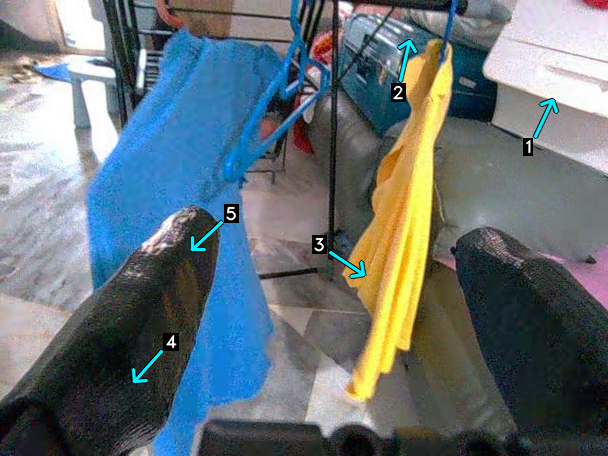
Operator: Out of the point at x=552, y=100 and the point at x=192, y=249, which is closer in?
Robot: The point at x=192, y=249
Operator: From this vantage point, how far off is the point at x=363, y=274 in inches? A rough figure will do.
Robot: 26 inches
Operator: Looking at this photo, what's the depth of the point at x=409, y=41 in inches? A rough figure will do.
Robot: 38 inches
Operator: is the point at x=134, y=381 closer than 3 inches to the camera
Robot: Yes
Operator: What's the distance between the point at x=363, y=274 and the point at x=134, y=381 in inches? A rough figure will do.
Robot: 25 inches
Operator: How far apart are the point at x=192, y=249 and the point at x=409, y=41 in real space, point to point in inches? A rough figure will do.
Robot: 41 inches
